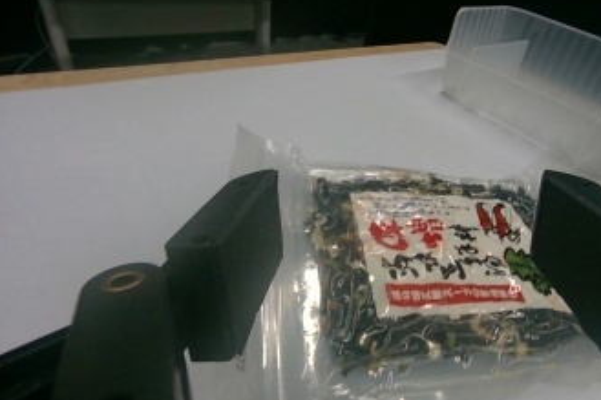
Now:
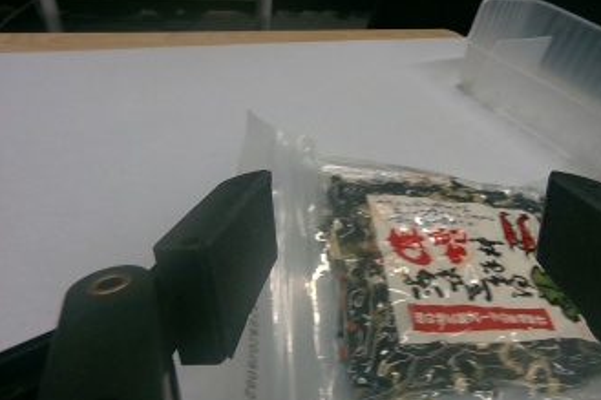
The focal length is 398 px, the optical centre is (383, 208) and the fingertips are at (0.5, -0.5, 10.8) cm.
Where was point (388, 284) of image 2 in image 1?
[367, 267]
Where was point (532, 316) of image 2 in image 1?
[504, 291]
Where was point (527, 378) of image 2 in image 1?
[497, 344]
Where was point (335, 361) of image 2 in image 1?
[318, 334]
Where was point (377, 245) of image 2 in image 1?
[358, 235]
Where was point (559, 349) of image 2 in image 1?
[529, 318]
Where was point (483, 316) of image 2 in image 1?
[456, 292]
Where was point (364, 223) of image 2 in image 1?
[346, 217]
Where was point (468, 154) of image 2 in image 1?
[450, 153]
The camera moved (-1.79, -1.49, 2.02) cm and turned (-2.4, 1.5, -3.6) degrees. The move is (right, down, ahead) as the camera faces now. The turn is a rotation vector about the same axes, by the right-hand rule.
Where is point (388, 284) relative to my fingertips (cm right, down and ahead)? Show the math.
Same point in image 1: (367, 267)
Lens distortion: small
With the camera's turn undone = (367, 267) rotated by (2.4, -1.5, 3.6) degrees = (354, 249)
Shift in y = 249 − 284 = -35 px
Pixels from centre = 249 − 208 = 41 px
Depth = (focal length × move down − pixels from centre × move ahead) ÷ shift = (398 × (-1.49) − 41 × 2.02) ÷ (-35) = (-593.02 − 82.82) ÷ (-35) = -675.84 ÷ (-35) = 19.3 cm
Right of the camera = (x − centre x) × depth ÷ focal length = (388 − 383) × 19.3 ÷ 398 = 0.2 cm
Down from the camera = (y − centre y) × depth ÷ focal length = (284 − 208) × 19.3 ÷ 398 = 3.7 cm
Offset = (right, down, depth) − fingertips = (0.2, 3.7, 19.3) − (0.5, -0.5, 10.8) = (-0.3, 4.2, 8.5) cm
Would closing now pinch that exact spot? no
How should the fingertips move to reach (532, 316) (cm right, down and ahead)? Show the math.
Same point in image 1: (504, 291)
Lens distortion: small
With the camera's turn undone = (504, 291) rotated by (2.4, -1.5, 3.6) degrees = (487, 280)
Shift in x = 487 − 532 = -45 px
Pixels from centre = 487 − 383 = 104 px
Depth = (focal length × move right − pixels from centre × move ahead) ÷ shift = (398 × (-1.79) − 104 × 2.02) ÷ (-45) = (-712.42 − 210.08) ÷ (-45) = -922.5 ÷ (-45) = 20.5 cm
Right of the camera = (x − centre x) × depth ÷ focal length = (532 − 383) × 20.5 ÷ 398 = 7.7 cm
Down from the camera = (y − centre y) × depth ÷ focal length = (316 − 208) × 20.5 ÷ 398 = 5.6 cm
Offset = (right, down, depth) − fingertips = (7.7, 5.6, 20.5) − (0.5, -0.5, 10.8) = (7.2, 6.1, 9.7) cm
Would closing now pinch that exact spot? no
